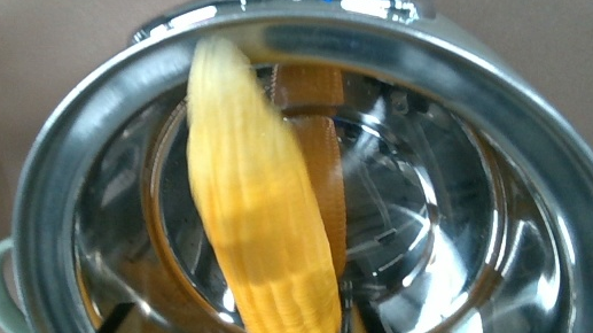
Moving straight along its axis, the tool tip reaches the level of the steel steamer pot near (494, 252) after 4.0 cm.
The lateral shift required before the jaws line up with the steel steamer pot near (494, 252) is 11.2 cm right.
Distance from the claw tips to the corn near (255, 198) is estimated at 4.7 cm.
